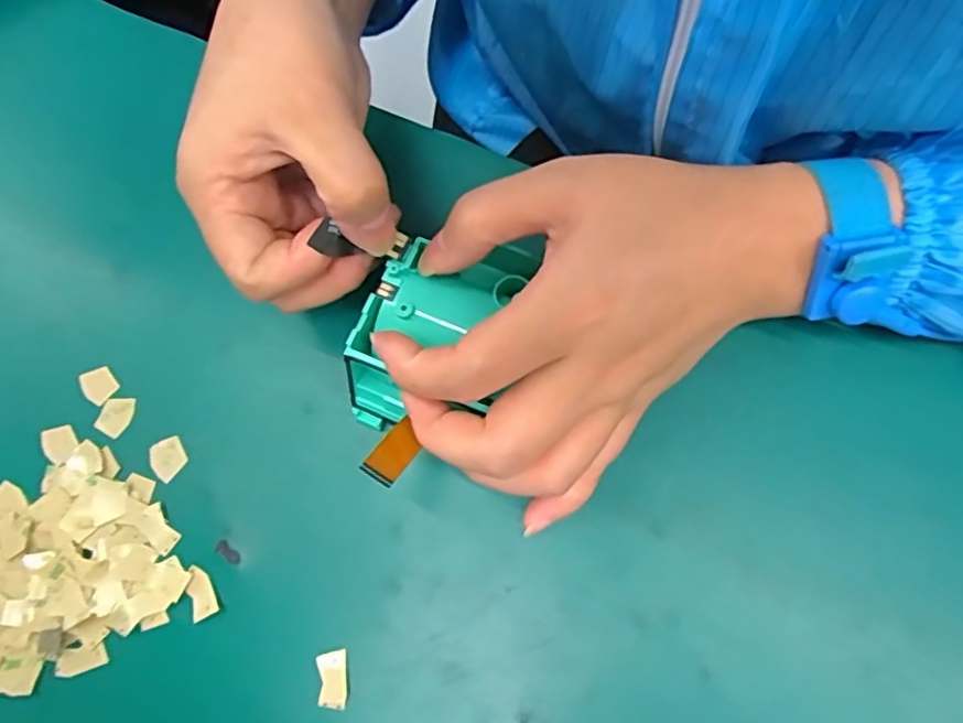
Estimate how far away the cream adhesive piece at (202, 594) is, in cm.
25.8
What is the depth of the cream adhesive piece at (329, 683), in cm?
24.7
